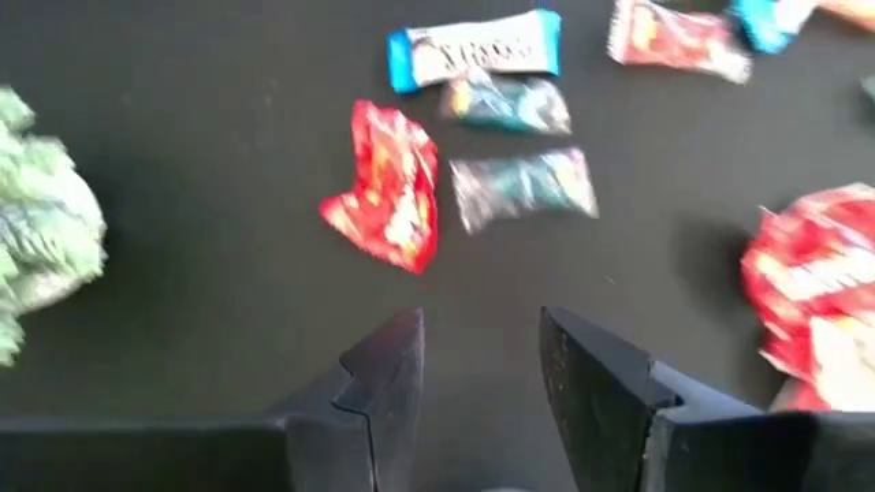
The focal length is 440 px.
<question>Pulling the red candy packet at (810,257) to centre it in the picture: is the leading edge its right or left side?</question>
<answer>left</answer>
<question>If you cropped inward from the right edge of this photo, which would be cut off first, the red wrapper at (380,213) or the red candy packet at (810,257)?</question>
<answer>the red candy packet</answer>
